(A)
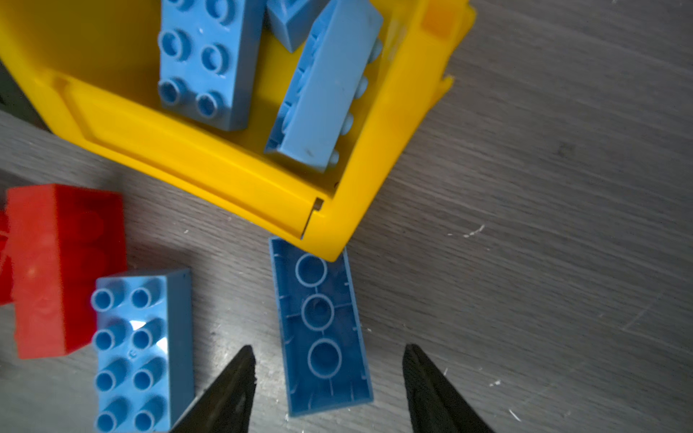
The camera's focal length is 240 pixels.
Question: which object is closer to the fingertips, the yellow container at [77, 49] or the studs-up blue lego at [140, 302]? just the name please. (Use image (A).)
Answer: studs-up blue lego

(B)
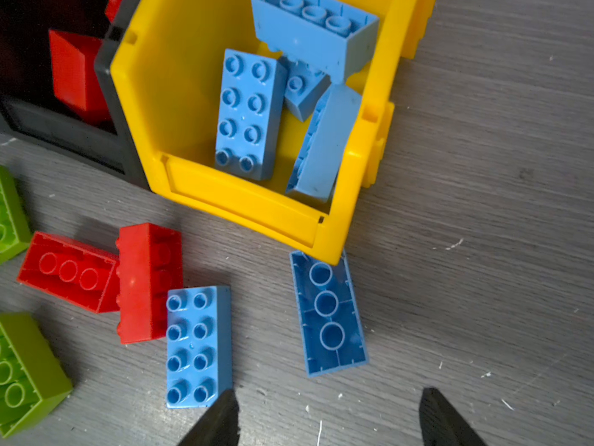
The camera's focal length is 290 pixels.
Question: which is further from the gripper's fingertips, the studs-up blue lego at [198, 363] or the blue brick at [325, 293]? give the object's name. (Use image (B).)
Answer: studs-up blue lego

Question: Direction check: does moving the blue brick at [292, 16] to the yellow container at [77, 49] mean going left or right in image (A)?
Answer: left

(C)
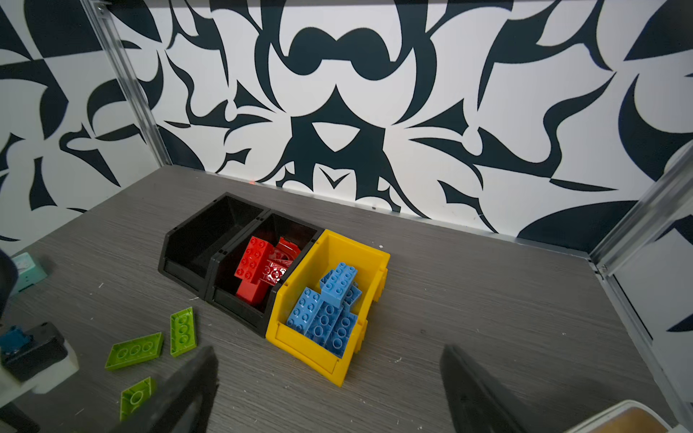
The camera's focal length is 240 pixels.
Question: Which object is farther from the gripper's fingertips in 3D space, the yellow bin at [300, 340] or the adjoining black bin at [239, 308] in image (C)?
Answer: adjoining black bin

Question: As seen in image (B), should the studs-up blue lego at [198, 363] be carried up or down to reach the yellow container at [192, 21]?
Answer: up

